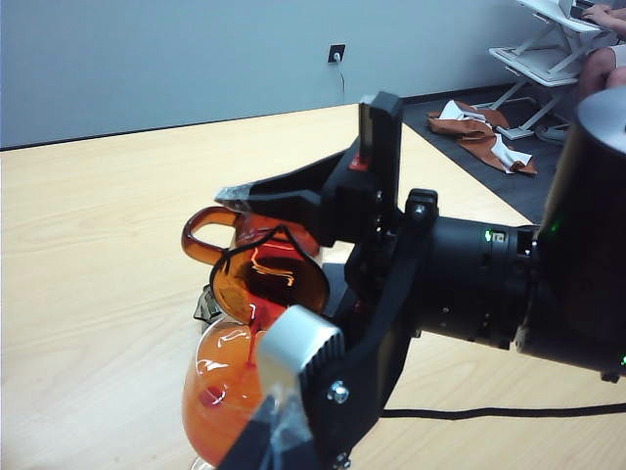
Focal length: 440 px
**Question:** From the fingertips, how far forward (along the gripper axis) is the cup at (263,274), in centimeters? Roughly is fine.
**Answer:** Around 12 cm

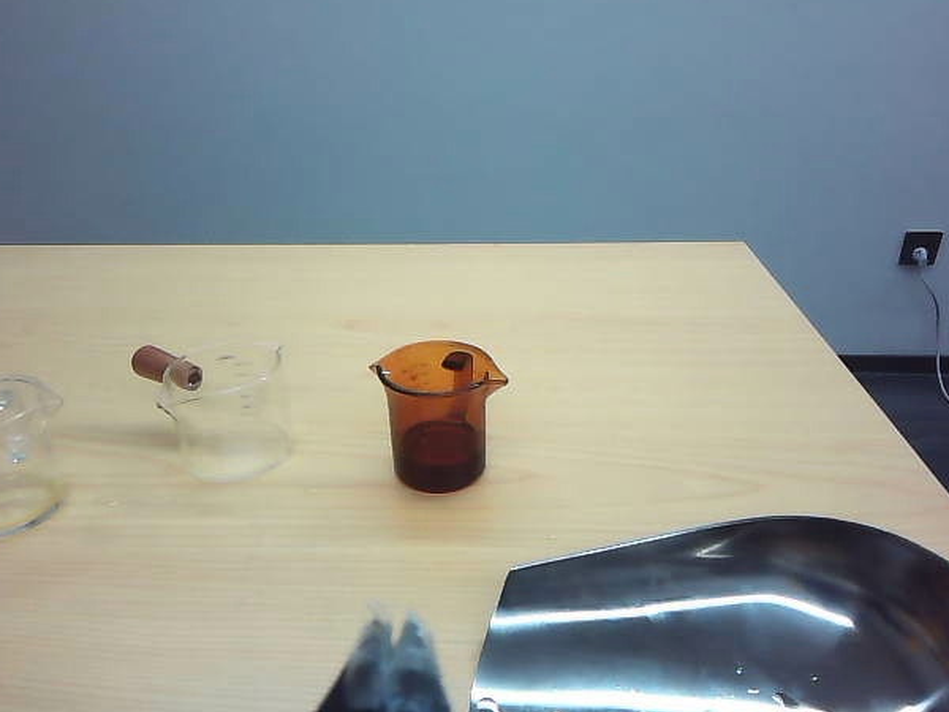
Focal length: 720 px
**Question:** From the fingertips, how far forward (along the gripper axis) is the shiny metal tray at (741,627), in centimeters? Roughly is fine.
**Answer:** Around 11 cm

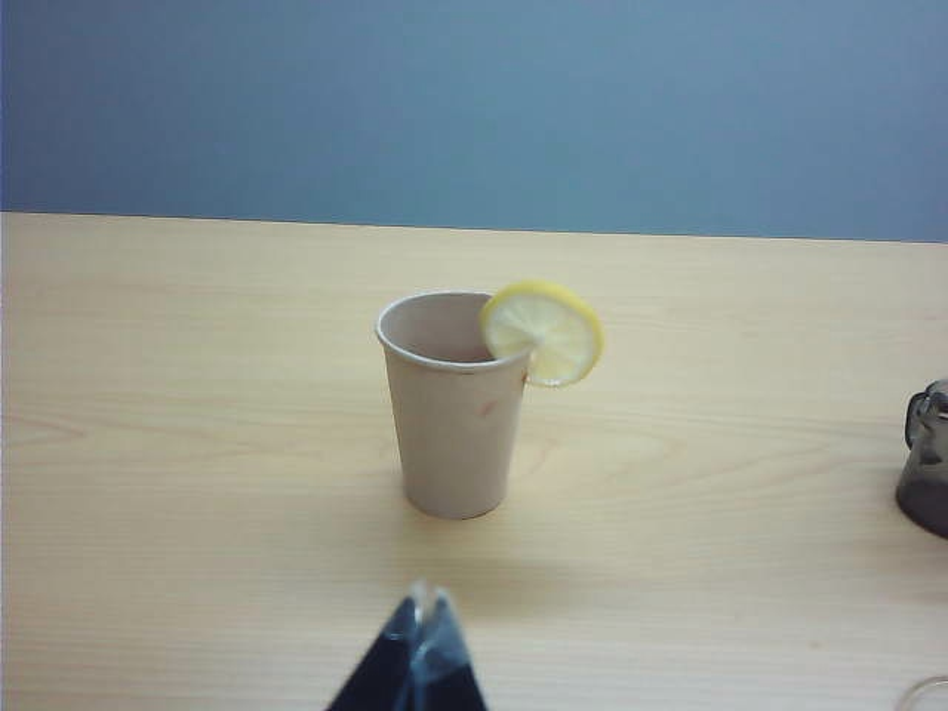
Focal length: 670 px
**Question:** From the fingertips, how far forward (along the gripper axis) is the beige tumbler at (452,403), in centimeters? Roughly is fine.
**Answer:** Around 18 cm

